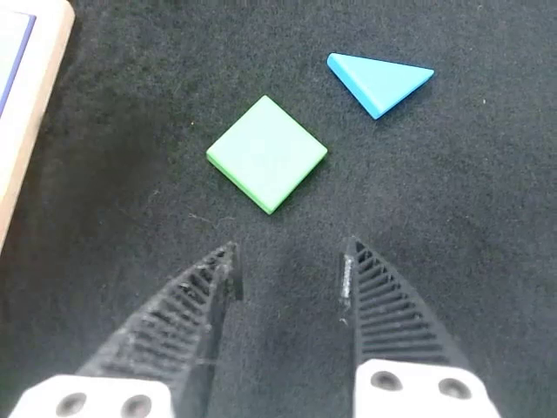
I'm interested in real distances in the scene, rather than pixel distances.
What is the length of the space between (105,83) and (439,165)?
0.482 feet

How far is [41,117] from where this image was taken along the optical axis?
0.520 feet

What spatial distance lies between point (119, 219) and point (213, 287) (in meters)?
0.07

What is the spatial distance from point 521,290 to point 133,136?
17.5 centimetres

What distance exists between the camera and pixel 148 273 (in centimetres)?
15.3

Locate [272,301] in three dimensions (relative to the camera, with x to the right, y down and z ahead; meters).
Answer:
(0.000, 0.039, 0.156)

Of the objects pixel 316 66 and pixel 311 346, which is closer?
pixel 311 346

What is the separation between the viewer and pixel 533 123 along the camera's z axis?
185mm

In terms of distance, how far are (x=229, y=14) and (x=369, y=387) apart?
163 millimetres

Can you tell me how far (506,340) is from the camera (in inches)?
6.45

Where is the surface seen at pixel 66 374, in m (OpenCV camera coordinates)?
(-0.075, 0.062, 0.143)

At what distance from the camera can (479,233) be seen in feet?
0.56

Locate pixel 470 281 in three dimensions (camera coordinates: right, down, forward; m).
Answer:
(0.083, 0.033, 0.167)

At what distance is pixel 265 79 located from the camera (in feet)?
0.57

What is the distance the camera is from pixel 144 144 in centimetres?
16.2

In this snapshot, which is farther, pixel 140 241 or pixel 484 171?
pixel 484 171

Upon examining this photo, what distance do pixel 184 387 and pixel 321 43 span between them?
0.15 m

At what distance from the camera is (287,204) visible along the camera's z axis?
0.16 metres

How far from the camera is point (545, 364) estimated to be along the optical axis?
16.4cm

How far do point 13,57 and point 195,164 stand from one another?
3.29 inches

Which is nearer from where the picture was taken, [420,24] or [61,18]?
[61,18]
